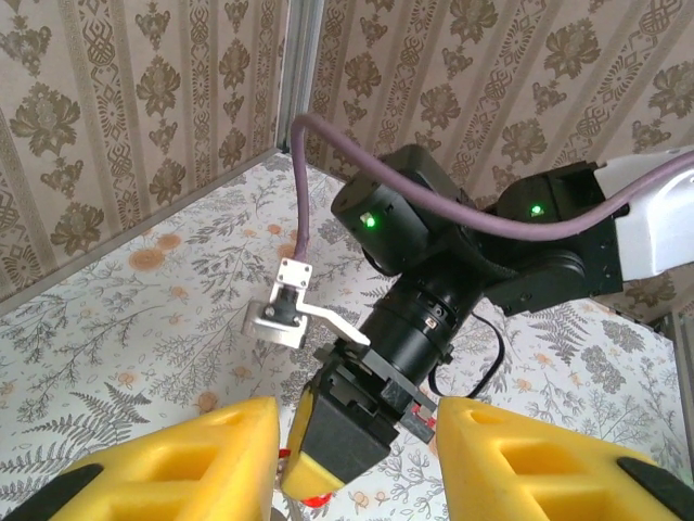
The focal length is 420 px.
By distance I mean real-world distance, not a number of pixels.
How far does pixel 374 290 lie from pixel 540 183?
31.9 cm

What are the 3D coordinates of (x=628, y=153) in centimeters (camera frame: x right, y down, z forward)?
(38.7, -15.0, 58.3)

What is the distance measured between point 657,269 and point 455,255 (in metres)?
0.113

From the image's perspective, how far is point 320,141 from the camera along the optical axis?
0.813 m

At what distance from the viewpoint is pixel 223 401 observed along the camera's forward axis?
40.9cm

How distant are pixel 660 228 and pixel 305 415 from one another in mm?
232

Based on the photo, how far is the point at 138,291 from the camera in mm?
481

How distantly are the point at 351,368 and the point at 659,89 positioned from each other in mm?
551

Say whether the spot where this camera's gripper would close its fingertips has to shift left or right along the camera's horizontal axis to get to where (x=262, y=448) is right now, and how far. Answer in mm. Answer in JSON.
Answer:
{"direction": "left", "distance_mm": 18}

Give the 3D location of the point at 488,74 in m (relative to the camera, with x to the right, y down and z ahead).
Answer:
(0.201, -0.273, 0.613)

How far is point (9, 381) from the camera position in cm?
37.9

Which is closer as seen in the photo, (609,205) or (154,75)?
(609,205)

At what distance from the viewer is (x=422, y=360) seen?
0.272 meters

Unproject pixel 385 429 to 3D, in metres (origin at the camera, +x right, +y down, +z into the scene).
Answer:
(0.022, 0.107, 0.268)

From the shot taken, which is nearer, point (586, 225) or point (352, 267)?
point (586, 225)

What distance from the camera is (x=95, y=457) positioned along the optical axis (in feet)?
0.222

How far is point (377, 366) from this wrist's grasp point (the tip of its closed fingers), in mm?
151

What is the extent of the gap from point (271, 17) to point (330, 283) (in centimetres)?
41.9

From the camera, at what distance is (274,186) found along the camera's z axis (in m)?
0.692

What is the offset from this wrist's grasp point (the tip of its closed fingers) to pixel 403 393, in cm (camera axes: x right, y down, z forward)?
(2.9, 4.2, 14.9)

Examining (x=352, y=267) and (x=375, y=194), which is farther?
(x=352, y=267)

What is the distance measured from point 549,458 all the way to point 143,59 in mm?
554

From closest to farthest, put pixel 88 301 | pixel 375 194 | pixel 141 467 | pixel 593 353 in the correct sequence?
pixel 141 467 → pixel 375 194 → pixel 88 301 → pixel 593 353

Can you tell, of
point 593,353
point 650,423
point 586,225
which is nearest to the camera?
point 586,225

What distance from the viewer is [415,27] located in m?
0.625

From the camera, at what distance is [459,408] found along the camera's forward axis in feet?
0.271

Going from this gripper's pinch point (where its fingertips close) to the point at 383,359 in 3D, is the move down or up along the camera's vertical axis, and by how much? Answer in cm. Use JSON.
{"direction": "down", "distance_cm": 2.2}
